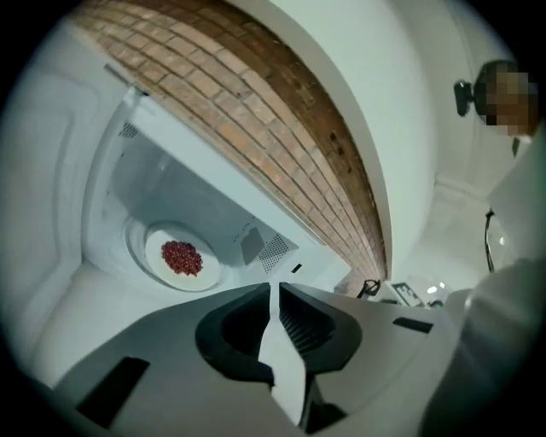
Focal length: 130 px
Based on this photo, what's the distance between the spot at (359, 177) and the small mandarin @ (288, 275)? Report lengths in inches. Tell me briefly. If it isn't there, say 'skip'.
skip
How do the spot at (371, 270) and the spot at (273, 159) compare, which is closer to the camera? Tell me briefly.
The spot at (273, 159), I think.
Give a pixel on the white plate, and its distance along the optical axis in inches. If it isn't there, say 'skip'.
(160, 267), 6.7 in
